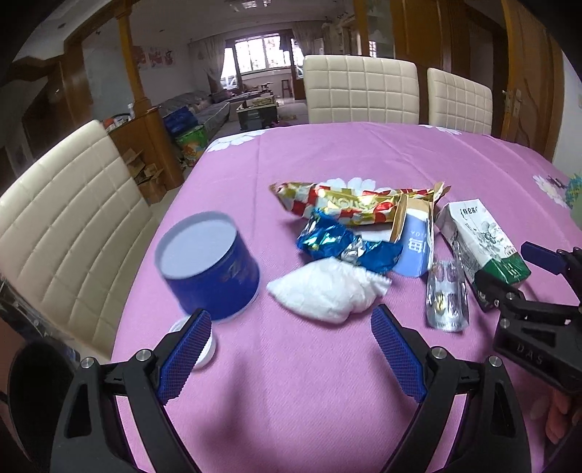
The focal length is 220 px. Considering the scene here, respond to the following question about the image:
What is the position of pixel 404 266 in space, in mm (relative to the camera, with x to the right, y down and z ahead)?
(97, 16, 176)

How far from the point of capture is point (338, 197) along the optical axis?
22.1 cm

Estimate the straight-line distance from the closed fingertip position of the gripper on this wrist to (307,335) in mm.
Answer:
35

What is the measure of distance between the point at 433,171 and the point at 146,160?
232.8cm

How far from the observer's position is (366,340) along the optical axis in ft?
0.462

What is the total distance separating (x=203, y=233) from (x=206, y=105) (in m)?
4.995

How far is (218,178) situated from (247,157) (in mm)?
78

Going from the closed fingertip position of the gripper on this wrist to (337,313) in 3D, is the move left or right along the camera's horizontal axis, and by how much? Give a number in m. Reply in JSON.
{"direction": "right", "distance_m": 0.031}

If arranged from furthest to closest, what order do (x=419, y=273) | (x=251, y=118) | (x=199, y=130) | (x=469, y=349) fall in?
(x=251, y=118), (x=199, y=130), (x=419, y=273), (x=469, y=349)

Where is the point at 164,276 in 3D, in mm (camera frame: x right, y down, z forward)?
(-89, 20, 138)

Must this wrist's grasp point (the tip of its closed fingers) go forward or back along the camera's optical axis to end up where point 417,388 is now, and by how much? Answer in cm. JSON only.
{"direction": "back", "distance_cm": 7.4}

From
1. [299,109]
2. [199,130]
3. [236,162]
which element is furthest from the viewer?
[299,109]

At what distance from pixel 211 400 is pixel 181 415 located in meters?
0.028

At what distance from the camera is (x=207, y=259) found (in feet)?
0.468

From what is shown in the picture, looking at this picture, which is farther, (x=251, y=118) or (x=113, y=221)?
(x=251, y=118)

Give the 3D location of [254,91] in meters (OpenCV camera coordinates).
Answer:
(-0.863, -3.608, 4.210)

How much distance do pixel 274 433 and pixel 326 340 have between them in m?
0.075

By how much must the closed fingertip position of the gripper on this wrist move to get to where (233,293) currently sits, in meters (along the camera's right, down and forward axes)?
(-0.042, -0.001, 0.027)

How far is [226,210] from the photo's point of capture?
0.875 feet

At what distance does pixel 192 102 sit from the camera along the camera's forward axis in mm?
3433

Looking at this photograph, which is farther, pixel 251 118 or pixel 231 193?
pixel 251 118

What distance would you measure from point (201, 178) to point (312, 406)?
36.3 centimetres

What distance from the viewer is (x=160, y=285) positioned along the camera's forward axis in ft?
0.641

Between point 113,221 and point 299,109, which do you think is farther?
point 299,109

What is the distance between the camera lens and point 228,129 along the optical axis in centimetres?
314.6

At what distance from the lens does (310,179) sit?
0.970ft

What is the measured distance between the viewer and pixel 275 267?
0.643 feet
